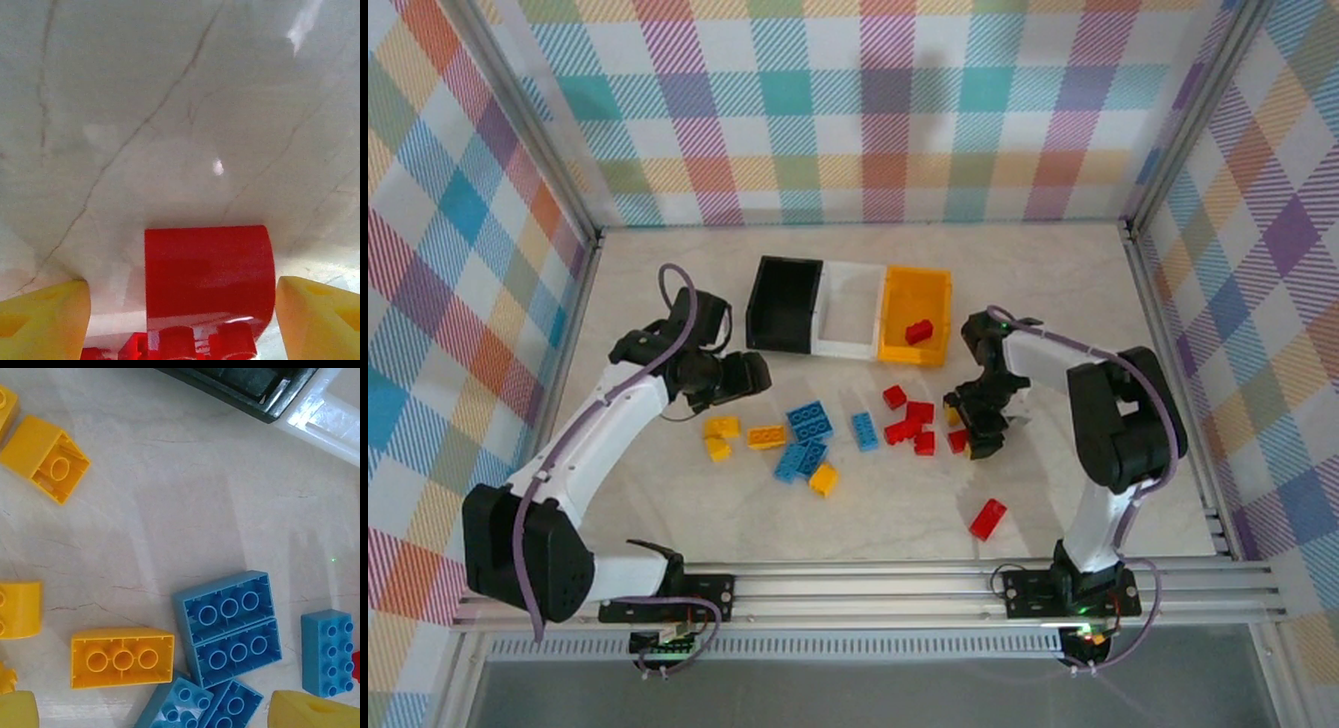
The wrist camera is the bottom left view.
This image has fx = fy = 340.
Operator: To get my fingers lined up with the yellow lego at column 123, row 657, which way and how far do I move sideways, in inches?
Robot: left by 0.7in
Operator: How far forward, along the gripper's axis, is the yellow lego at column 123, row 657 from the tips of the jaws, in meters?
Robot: 0.104m
